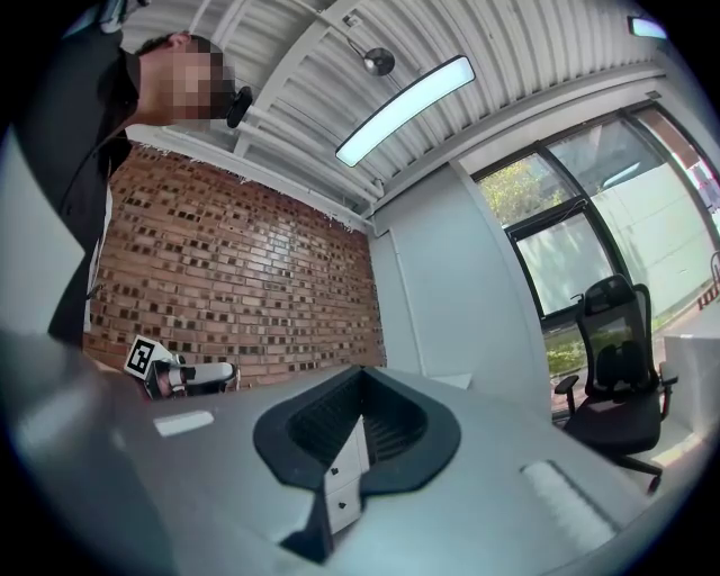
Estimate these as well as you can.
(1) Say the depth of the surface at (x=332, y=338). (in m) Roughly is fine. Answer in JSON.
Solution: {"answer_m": 1.31}
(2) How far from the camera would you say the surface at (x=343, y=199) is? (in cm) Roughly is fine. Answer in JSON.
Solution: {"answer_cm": 210}
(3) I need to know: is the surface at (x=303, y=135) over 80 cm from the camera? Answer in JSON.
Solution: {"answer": true}
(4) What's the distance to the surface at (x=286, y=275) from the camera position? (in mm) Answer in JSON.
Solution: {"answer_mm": 1205}
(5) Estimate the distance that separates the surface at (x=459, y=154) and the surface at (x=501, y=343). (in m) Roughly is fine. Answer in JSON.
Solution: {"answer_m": 1.85}
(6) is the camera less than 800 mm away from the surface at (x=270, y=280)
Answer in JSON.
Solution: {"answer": false}
